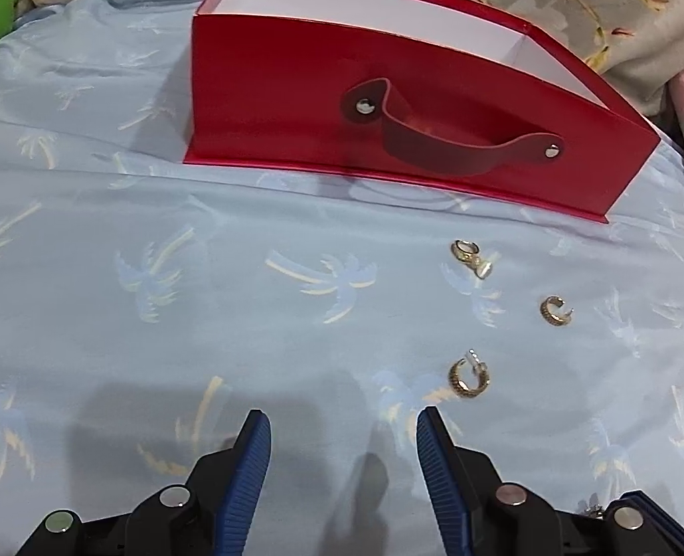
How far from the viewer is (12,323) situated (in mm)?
138

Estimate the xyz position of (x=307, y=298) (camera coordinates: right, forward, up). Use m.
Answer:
(-0.015, 0.179, -0.009)

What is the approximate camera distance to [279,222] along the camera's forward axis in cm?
20.5

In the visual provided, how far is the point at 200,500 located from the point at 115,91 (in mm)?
328

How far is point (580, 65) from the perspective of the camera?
31.4 cm

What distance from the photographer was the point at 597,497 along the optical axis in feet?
0.459

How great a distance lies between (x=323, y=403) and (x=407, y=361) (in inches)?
1.65

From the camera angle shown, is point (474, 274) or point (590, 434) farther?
point (474, 274)

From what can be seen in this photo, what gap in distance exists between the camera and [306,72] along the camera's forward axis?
194mm

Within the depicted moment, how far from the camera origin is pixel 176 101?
27.5 centimetres

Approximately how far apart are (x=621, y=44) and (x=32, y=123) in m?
0.782

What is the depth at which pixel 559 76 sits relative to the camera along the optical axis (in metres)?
0.344

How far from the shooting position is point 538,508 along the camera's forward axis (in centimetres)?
6.7

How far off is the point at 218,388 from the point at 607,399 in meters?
0.191

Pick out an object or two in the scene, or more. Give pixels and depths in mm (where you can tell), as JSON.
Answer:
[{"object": "hoop", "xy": [467, 378]}, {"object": "red box", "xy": [407, 99], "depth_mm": 210}]

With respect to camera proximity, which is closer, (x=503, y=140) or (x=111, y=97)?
(x=503, y=140)

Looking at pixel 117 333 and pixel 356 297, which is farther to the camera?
pixel 356 297

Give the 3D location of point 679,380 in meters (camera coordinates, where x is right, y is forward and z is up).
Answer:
(0.225, 0.197, -0.063)
